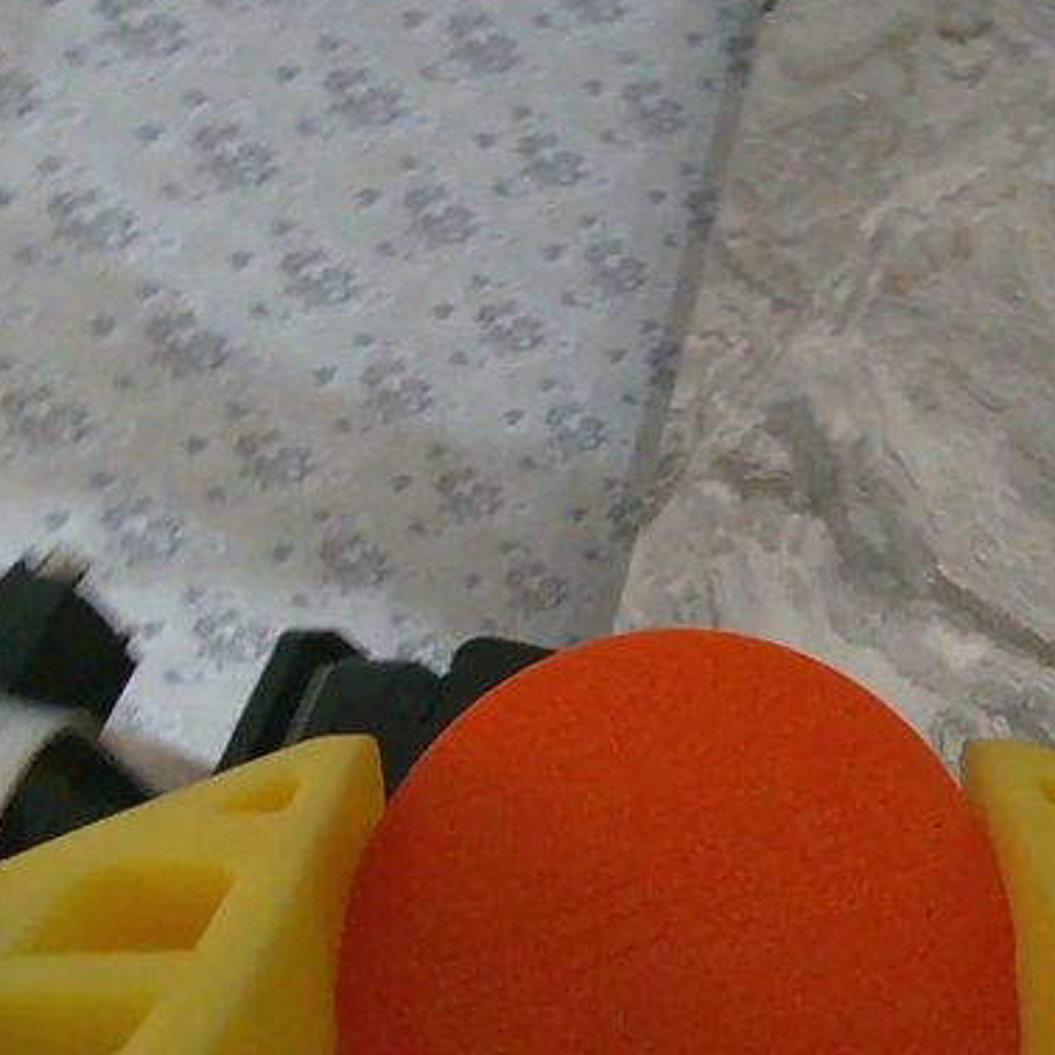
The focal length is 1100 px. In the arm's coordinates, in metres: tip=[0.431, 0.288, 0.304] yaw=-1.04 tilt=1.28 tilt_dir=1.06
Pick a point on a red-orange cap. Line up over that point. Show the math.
Red-orange cap: at (670, 863)
Going straight down, the gripper lands at: (670, 798)
Offset right in the picture ≈ 0.011 m
Offset up in the picture ≈ -0.007 m
Picture right, in the arm's axes = (cos(yaw), sin(yaw)) = (cos(-1.04), sin(-1.04)) = (0.506, -0.862)
Picture up, in the arm's axes = (-sin(yaw), cos(yaw)) = (0.862, 0.506)
Move = offset right × picture right + offset up × picture up = 0.011 × (0.506, -0.862) + (-0.007) × (0.862, 0.506) = (0.000, -0.013) m
New position = tip + move = (0.431, 0.288) + (0.000, -0.013) = (0.431, 0.275) m
Length of the move = √(0.000² + (-0.013)²) = 0.013 m
Lined up already (within 0.02 m)? 0.013 < 0.02, so yes
